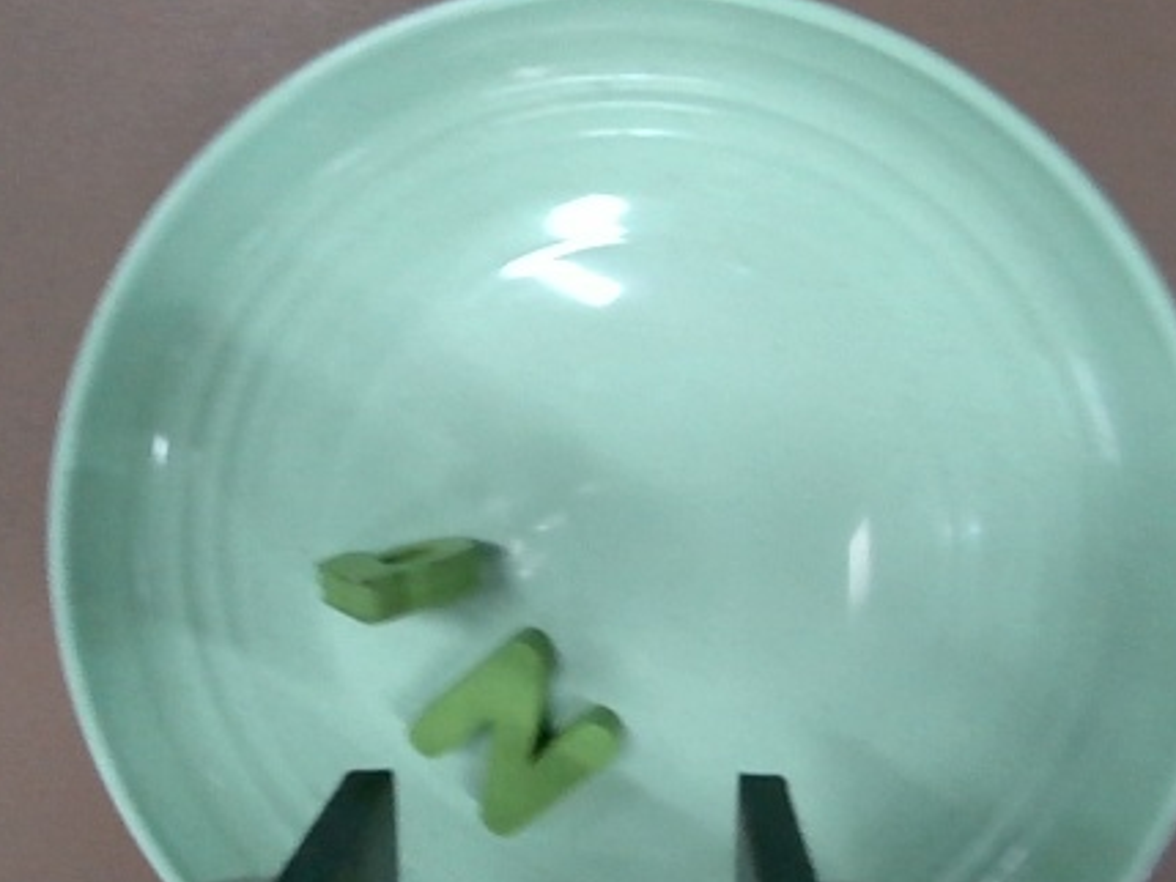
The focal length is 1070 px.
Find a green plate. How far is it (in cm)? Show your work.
Pixel: (840, 291)
Endpoints: (91, 751), (1171, 301)
Apparent span = √((1171 - 91)² + (751 - 301)²) = 1170 px
Actual span ≈ 19.9 cm
Depth = focal length × actual span / apparent span = 1070 × 19.9 / 1170 = 18.2 cm
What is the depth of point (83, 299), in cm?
20.7
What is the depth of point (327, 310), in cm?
19.2
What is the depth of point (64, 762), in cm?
22.4
